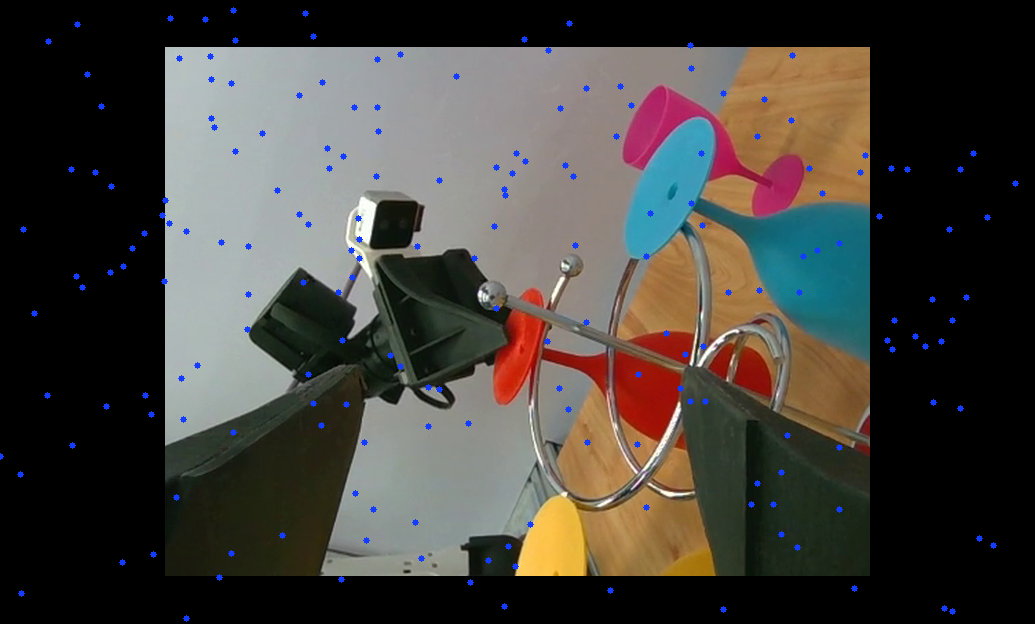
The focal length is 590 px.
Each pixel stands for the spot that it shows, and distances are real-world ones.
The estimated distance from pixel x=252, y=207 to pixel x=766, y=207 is 64.8 cm.
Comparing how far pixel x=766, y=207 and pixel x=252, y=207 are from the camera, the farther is pixel x=252, y=207.
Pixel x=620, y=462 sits 73.4 cm from the camera.
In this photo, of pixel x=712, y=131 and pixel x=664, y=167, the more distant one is pixel x=664, y=167.
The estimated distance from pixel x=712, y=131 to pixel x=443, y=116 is 59.5 cm.
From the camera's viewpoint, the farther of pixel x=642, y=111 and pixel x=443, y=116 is pixel x=443, y=116.
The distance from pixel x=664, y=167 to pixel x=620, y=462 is 50.5 cm.
